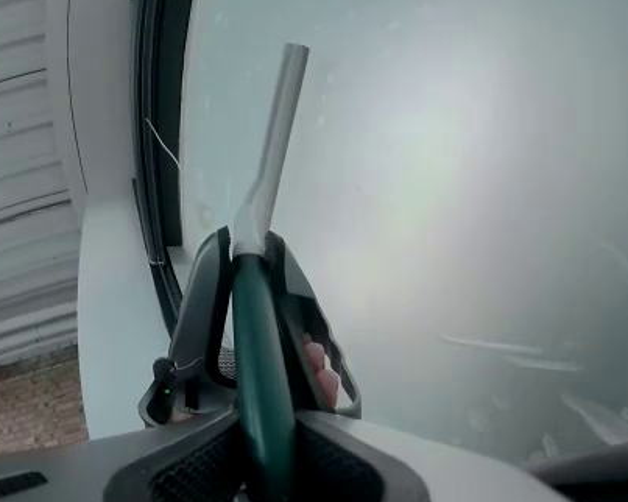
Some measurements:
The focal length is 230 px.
Prompt: Can you estimate how far point (x=285, y=427) is from the green handle at (x=254, y=376)?
Response: About 2.5cm

Prompt: Can you estimate how far point (x=74, y=240) is from point (x=94, y=307)?
Response: About 127.4cm

Prompt: Can you estimate how far point (x=75, y=306) is from point (x=123, y=412)?
Response: About 138.9cm

Prompt: Can you estimate how far point (x=72, y=413) is from point (x=95, y=376)?
Response: About 139.7cm

Prompt: Depth estimate for point (x=94, y=307), please.
Response: About 48.5cm

Prompt: What's the depth to the green handle at (x=254, y=376)?
Response: About 8.6cm

